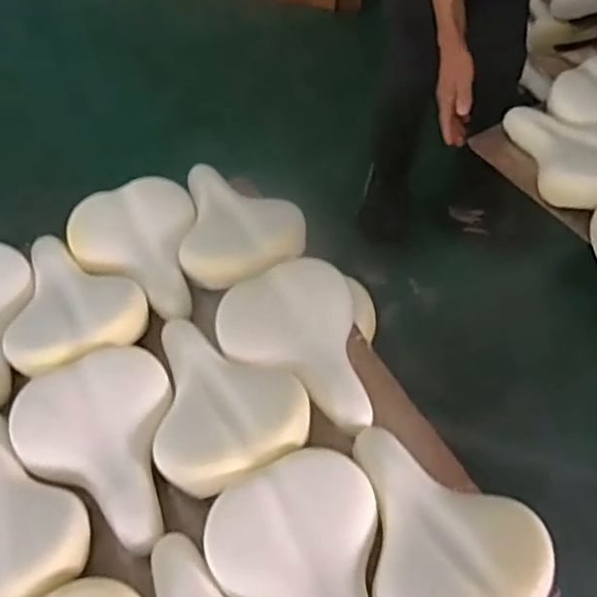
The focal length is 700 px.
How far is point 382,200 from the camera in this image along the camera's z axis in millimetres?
1873

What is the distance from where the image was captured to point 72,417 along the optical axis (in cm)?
82.9

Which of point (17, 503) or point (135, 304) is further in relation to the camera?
point (135, 304)

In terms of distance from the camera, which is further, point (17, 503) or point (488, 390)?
point (488, 390)

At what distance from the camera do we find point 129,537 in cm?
76.9

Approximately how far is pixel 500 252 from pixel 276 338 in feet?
3.388

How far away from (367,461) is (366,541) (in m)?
0.091

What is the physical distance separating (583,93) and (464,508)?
756 mm

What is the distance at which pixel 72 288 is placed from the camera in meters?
0.977

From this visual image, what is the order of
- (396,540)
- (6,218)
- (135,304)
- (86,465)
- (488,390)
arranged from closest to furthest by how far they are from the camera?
1. (396,540)
2. (86,465)
3. (135,304)
4. (488,390)
5. (6,218)

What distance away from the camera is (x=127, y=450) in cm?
82.3

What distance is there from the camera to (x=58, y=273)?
3.282ft

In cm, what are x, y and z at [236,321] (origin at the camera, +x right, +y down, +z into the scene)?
(-8.2, 3.0, 92.8)

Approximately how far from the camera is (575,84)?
3.803 ft

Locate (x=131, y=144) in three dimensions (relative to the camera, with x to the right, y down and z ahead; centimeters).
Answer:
(-65.2, -59.9, 270.2)

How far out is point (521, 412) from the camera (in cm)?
133.0

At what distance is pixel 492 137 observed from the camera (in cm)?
117.7

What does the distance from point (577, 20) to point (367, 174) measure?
0.656 m

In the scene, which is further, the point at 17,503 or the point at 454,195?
the point at 454,195

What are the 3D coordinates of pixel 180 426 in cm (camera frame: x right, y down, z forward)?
(-13.9, 15.1, 83.3)

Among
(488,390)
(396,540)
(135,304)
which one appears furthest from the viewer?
(488,390)

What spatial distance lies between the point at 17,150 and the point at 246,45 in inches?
39.55

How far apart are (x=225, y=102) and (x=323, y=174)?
3.313 feet
